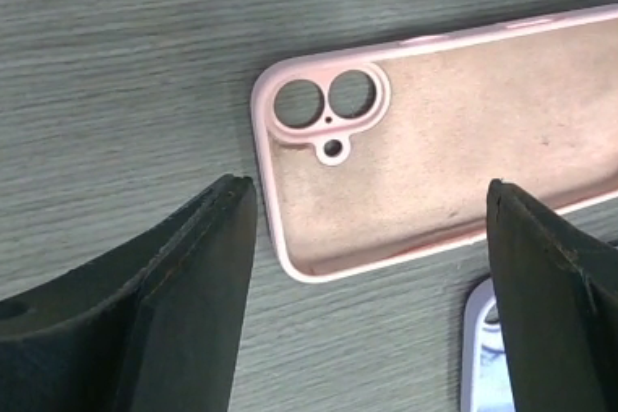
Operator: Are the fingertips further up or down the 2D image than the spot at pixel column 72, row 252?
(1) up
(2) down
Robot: 1
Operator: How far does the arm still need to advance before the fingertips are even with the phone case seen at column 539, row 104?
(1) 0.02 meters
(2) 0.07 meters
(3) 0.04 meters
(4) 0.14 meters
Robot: 2
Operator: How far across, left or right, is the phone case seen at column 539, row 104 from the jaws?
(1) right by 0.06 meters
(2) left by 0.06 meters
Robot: 1
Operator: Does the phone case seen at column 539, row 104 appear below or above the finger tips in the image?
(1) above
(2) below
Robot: 1
